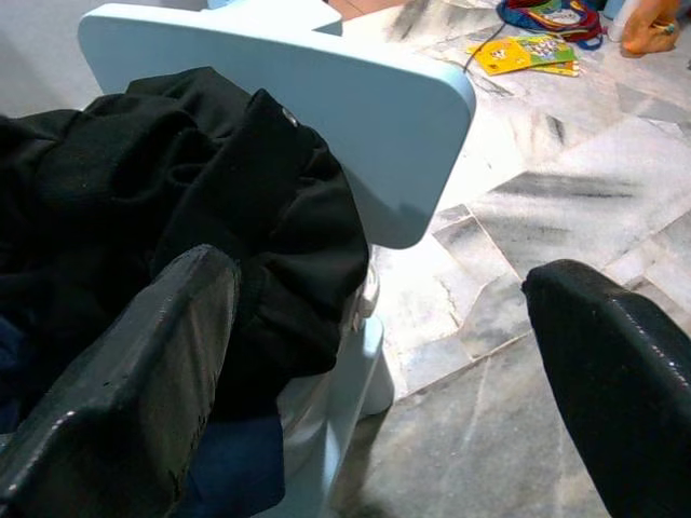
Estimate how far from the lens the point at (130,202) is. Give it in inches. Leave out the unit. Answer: 8.6
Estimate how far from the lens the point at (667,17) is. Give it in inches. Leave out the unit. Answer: 50.9
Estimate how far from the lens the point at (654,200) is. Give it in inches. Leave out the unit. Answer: 39.4
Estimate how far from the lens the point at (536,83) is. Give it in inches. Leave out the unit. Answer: 49.4
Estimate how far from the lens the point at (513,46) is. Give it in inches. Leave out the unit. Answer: 53.4
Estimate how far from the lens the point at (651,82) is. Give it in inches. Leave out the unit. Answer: 48.9
